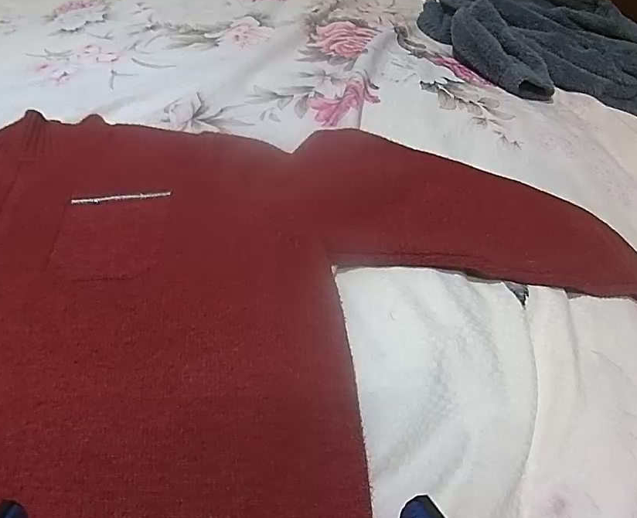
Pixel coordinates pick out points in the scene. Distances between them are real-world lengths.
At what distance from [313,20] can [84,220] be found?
1.889 feet

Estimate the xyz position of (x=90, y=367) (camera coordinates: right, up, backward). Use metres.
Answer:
(-0.131, -0.060, -0.245)

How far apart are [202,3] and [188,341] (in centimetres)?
77.8

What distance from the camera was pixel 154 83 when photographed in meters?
0.554

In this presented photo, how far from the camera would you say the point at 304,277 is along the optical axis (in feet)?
1.016

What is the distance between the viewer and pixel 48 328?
25.9 centimetres

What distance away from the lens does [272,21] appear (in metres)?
0.748

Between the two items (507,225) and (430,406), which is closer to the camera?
(430,406)

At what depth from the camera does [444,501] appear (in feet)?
0.765

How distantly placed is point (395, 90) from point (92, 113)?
0.352 metres

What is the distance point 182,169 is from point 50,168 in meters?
0.126

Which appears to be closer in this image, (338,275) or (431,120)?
(338,275)

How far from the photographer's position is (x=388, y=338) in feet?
0.975

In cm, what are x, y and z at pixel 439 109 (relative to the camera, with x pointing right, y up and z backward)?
(15.0, 18.3, -54.4)

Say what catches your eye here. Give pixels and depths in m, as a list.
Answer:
- bed [562, 460]: 0.261 m
- chest pocket [110, 236]: 0.329 m
- grey-blue fluffy garment [554, 35]: 0.713 m
- dark red knitted sweater [75, 367]: 0.243 m

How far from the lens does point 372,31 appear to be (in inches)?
28.60

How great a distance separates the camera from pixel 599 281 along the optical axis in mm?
384

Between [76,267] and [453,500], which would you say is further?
[76,267]
